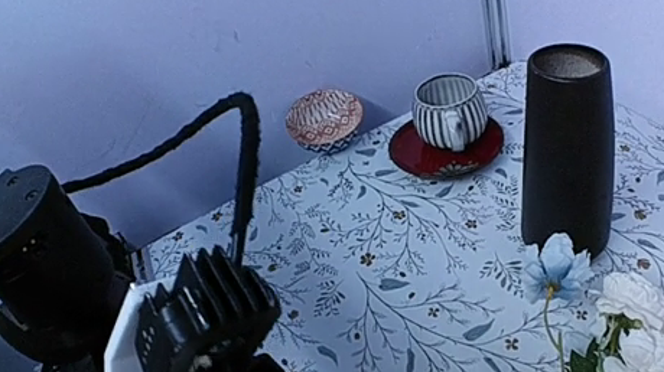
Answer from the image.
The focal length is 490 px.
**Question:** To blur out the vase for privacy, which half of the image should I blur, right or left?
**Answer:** right

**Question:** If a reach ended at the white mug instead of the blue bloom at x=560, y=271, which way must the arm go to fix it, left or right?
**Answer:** right

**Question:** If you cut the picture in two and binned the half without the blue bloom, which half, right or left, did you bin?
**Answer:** left

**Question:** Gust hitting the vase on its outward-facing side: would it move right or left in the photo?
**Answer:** left

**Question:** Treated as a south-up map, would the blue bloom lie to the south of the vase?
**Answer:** no

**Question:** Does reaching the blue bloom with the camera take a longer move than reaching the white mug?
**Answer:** no

